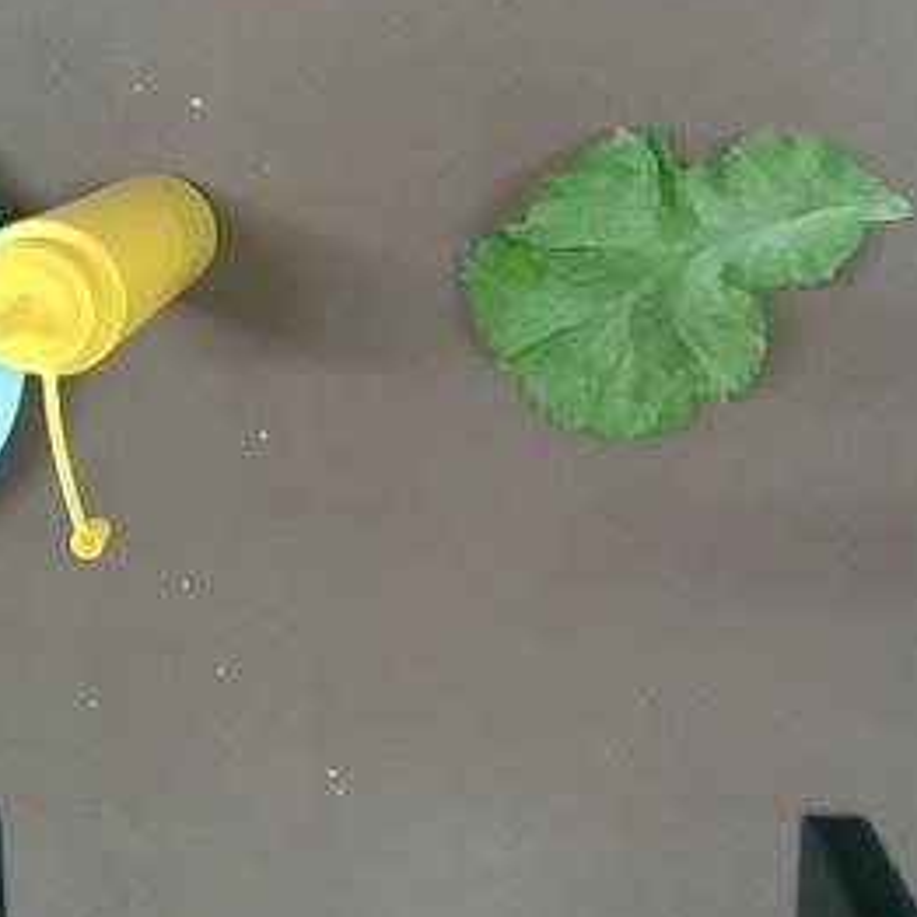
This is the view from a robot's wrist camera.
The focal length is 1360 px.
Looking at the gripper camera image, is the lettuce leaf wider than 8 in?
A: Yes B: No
B
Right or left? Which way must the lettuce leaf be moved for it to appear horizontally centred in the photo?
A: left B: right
A
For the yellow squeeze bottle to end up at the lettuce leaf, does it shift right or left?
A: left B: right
B
